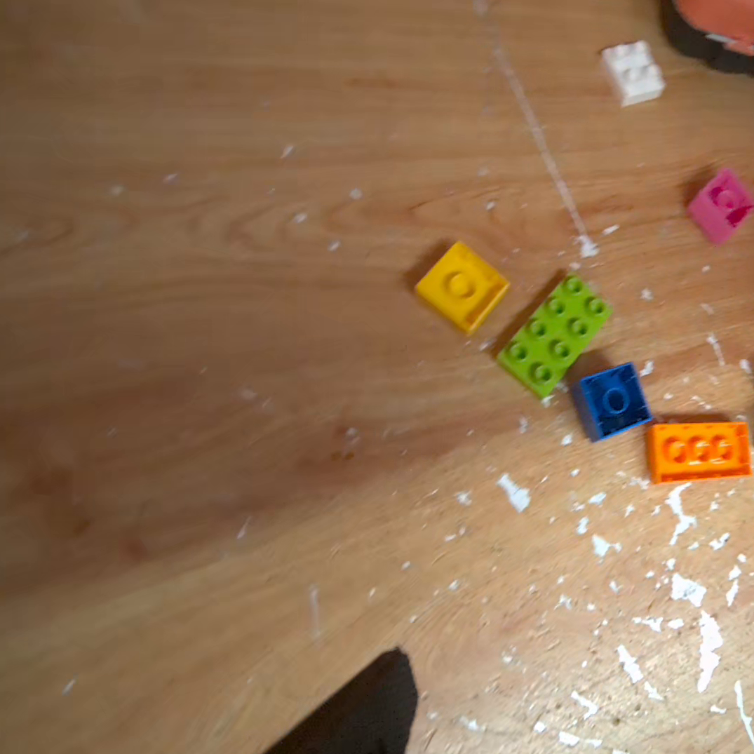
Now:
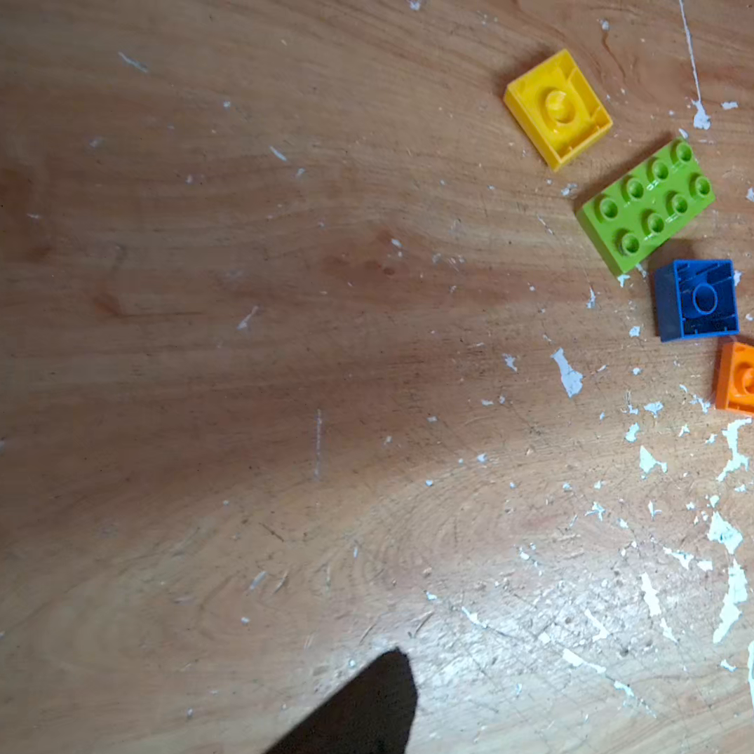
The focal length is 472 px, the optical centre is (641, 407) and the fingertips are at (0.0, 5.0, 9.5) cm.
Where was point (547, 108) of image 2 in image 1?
[452, 290]
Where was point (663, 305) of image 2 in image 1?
[585, 413]
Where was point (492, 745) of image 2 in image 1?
out of view
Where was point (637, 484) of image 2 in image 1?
[597, 568]
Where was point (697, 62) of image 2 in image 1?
[575, 205]
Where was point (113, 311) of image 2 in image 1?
[141, 554]
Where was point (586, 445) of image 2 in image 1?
[543, 548]
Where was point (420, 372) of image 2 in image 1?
[389, 529]
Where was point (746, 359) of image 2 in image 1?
[671, 434]
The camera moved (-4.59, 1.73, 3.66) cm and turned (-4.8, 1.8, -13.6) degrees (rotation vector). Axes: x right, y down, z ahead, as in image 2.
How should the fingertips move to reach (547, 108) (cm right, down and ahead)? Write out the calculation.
Match in image 1: (452, 290)
Lens distortion: small, but non-square pixels can throw off triangulation
Depth ≈ 18.8 cm
Right of the camera ≈ -3.8 cm
Down from the camera ≈ -11.1 cm
From the fingertips = (right, down, depth) - fingertips = (-3.8, -11.1, 18.8) - (0.0, 5.0, 9.5) = (-3.8, -16.1, 9.3) cm
Would closing now pinch that exact spot? no
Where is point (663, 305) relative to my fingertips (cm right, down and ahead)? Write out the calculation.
Match in image 1: (585, 413)
Lens distortion: small
Corrected for the turn = (585, 413) rotated by (4.8, -1.8, 13.6) degrees = (575, 358)
Parallax in x = 575 - 663 = -88 px
Pixels from centre = 575 - 641 = -66 px
Depth = (focal length × move right - pixels from centre × move ahead) / parallax = (472 × (-4.59) - (-66) × 3.66) / (-88) = (-2166.48 - (-241.56)) / (-88) = -1924.92 / (-88) = 21.9 cm
Right of the camera ≈ 1.0 cm
Down from the camera ≈ -4.4 cm
From the fingertips = (right, down, depth) - fingertips = (1.0, -4.4, 21.9) - (0.0, 5.0, 9.5) = (1.0, -9.4, 12.4) cm
Would closing now pinch that exact spot? no
